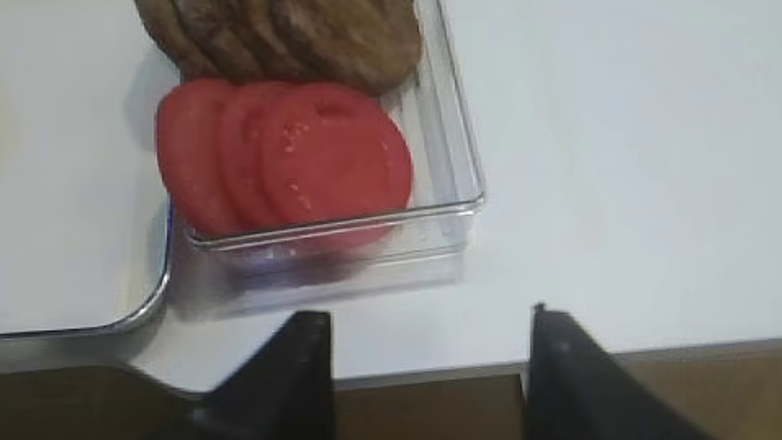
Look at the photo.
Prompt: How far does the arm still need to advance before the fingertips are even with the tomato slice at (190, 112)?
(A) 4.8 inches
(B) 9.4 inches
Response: (B) 9.4 inches

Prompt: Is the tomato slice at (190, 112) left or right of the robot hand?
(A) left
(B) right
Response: (A) left

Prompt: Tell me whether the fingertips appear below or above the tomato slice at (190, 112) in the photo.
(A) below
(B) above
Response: (A) below

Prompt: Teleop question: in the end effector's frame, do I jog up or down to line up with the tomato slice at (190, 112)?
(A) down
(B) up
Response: (A) down

